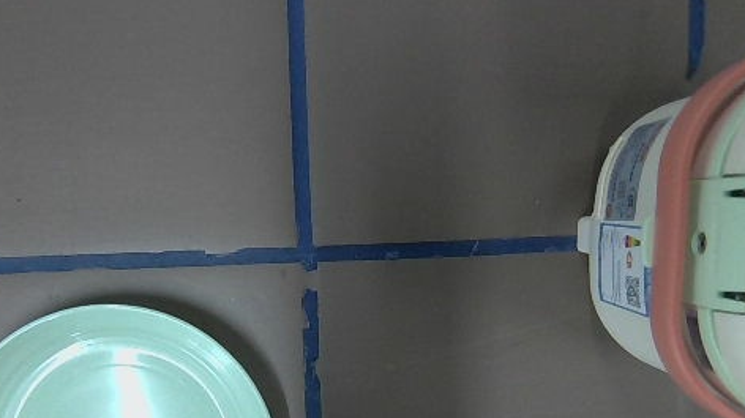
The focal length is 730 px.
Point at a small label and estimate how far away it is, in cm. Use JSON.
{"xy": [625, 179], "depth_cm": 37.9}
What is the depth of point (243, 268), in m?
0.46
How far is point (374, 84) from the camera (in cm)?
45.1
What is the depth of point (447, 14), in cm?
44.7
